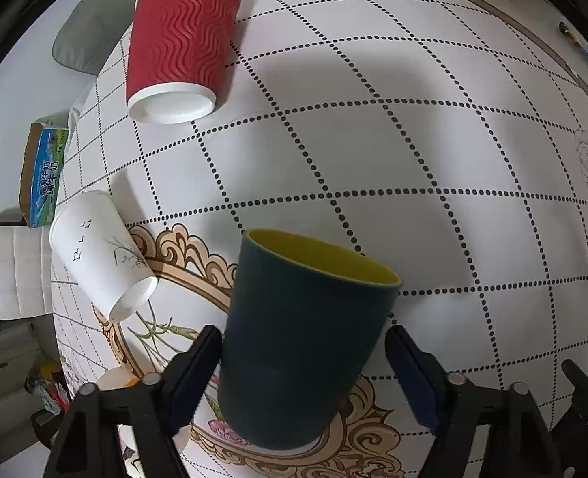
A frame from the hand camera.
### For this image, determine the depth of the point at <216, 270>. Answer in m. Format: JSON
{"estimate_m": 0.162}

### For this image, determine the depth of the point at <259, 386>. Answer in m. Format: JSON
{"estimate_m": 0.085}

### For this image, determine the depth of the point at <402, 343>. Answer in m. Format: JSON
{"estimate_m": 0.088}

### For this image, determine the depth of the point at <145, 102>. Answer in m. Format: JSON
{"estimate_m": 0.123}

### For this image, determine the depth of the point at <322, 59>. Answer in m. Format: JSON
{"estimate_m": 0.137}

### For this image, determine the depth of the point at <319, 297>. Answer in m. Format: JSON
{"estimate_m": 0.074}

### Please tell me the depth of the point at <252, 346> as seen from the camera. Answer in m. Format: JSON
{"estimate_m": 0.084}

